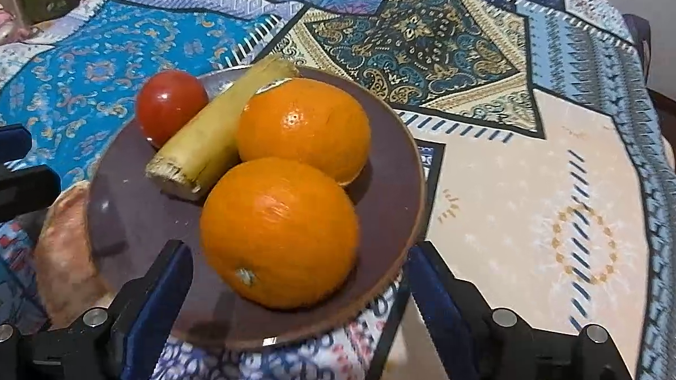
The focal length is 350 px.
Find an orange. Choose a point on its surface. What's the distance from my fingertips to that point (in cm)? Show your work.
Where the fingertips would meet: pixel (300, 256), depth ~ 12.9 cm
Orange: pixel (277, 223), depth ~ 11.8 cm
Ahead = object depth - fingertip depth = 11.8 - 12.9 = -1.1 cm
Right of the fingertips ~ -0.8 cm
Down from the fingertips ~ -1.5 cm
Total distance = sqrt(ahead**2 + right**2 + down**2) = sqrt((-1.1)**2 + (-0.8)**2 + (-1.5)**2) = 2.0 cm
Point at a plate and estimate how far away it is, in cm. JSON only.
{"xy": [132, 218], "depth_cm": 18.7}
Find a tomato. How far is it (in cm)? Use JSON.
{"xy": [170, 97], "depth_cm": 19.7}
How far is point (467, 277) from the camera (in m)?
0.156
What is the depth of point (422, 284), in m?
0.097
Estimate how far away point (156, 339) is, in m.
0.078
